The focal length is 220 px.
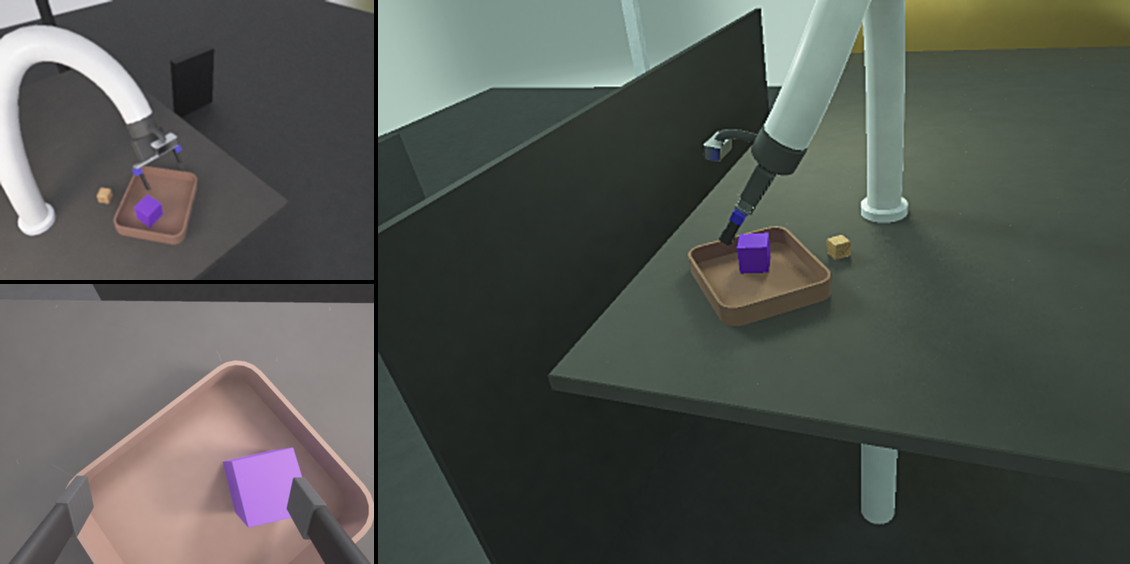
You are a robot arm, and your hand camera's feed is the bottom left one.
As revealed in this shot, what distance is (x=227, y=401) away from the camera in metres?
0.232

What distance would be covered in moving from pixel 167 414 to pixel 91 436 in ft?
0.288

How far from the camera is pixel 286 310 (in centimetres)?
25.3

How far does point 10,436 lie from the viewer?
0.233 metres

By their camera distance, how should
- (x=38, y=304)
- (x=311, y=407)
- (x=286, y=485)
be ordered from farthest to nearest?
(x=38, y=304)
(x=311, y=407)
(x=286, y=485)

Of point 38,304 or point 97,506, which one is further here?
point 38,304

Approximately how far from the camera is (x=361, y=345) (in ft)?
0.800

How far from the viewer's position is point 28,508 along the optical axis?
0.722 feet

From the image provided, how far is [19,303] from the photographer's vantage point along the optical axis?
0.261 metres

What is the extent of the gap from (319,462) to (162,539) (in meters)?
0.171

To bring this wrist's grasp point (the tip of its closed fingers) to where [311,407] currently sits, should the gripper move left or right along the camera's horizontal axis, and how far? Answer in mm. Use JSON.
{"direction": "right", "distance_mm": 131}

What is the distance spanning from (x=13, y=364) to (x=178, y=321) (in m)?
0.193

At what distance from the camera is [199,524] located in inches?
8.33

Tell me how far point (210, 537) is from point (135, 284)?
64.8 centimetres

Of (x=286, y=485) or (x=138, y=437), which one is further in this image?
(x=138, y=437)

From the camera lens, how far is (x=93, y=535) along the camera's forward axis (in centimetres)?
19.6

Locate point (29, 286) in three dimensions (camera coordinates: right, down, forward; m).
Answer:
(-0.941, -0.823, 1.310)

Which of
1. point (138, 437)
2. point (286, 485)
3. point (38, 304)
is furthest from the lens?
point (38, 304)

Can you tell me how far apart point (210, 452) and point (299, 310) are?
194 mm

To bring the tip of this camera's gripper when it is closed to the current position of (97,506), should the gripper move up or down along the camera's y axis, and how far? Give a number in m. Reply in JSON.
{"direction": "down", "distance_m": 0.046}

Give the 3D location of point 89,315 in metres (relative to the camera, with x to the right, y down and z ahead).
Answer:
(-0.114, -0.127, 0.256)

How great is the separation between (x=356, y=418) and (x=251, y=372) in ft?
0.411

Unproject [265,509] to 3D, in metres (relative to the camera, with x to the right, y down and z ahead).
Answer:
(0.059, 0.065, 0.165)

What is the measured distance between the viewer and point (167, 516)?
0.700ft

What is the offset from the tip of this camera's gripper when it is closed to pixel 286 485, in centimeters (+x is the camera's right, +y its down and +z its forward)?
(7.5, 1.2, 5.7)

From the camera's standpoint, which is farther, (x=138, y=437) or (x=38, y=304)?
(x=38, y=304)

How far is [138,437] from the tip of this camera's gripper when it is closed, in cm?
11.2
